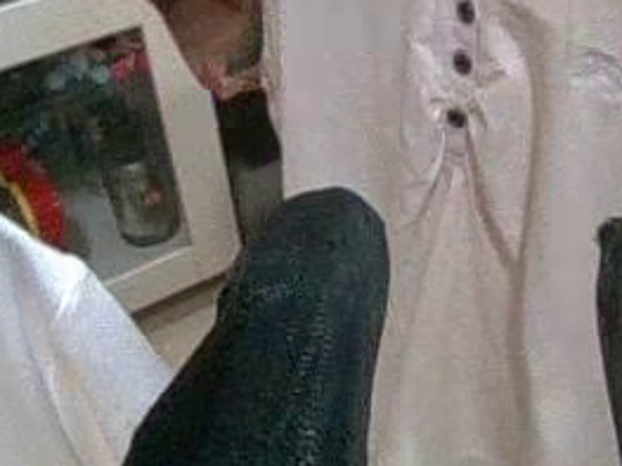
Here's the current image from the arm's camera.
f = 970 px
**Question:** Depth of the spot at pixel (83, 277) minus depth of the spot at pixel (332, 384)?
Options: 34.6 cm | 91.8 cm | 56.3 cm | 21.2 cm
**Answer:** 21.2 cm

**Question:** Depth of the spot at pixel (83, 206) minus depth of the spot at pixel (296, 206)?
Options: 111.5 cm | 78.7 cm
**Answer:** 111.5 cm

**Question:** Depth of the spot at pixel (154, 166) minus depth of the spot at pixel (1, 346)?
Options: 55.9 cm | 89.0 cm
**Answer:** 89.0 cm

